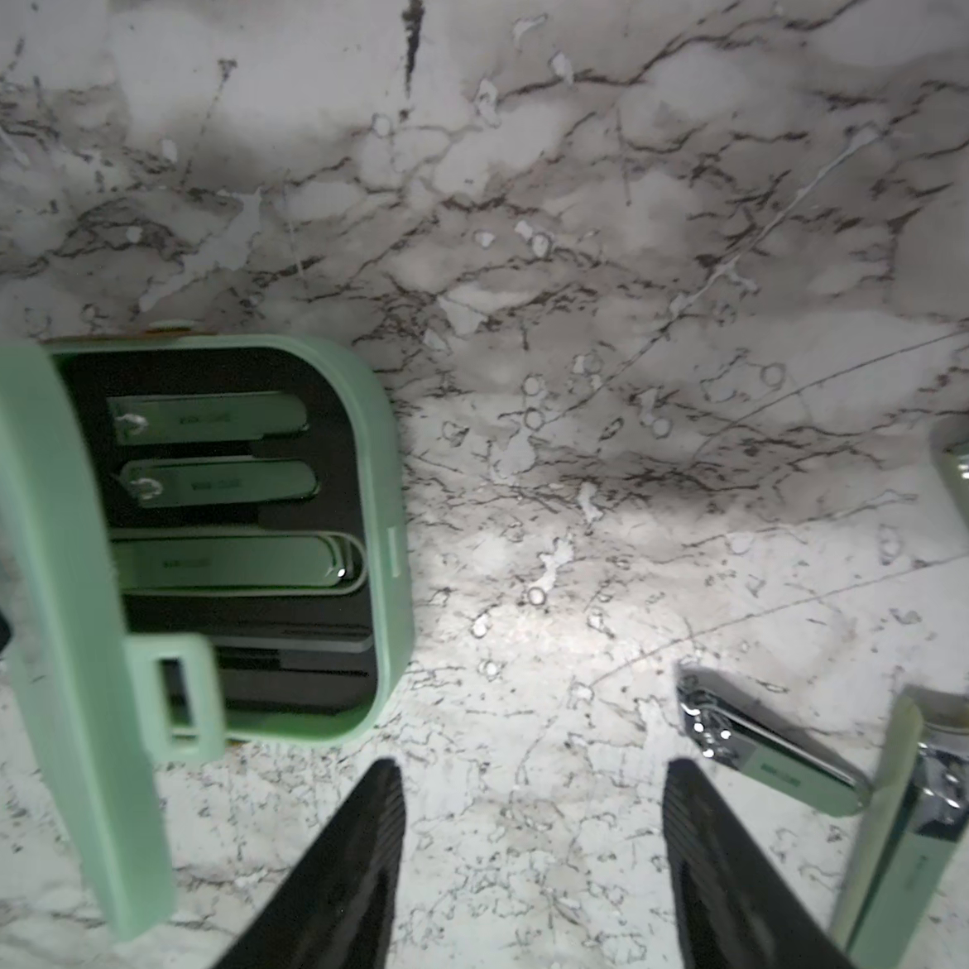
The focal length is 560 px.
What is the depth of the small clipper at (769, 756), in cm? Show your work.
Real span ≈ 5.7 cm
Opposite edges: (680, 706), (861, 809)
Span in pixels = sqrt((861 - 680)^2 + (809 - 706)^2) = 208 px
Depth = focal length * real span / span in pixels = 560 * 5.7 / 208 = 15.3 cm
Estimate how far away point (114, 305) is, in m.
0.160
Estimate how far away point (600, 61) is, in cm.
12.9
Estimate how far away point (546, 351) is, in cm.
14.4
